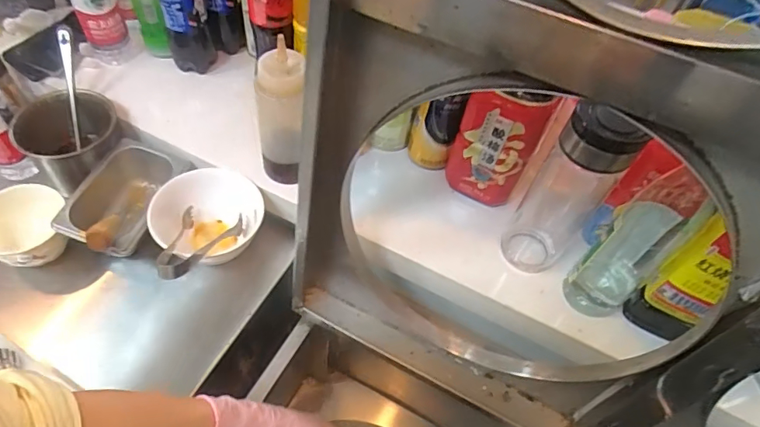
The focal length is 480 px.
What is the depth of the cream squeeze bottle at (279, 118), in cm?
57.9
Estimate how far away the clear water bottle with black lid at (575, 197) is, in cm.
52.0
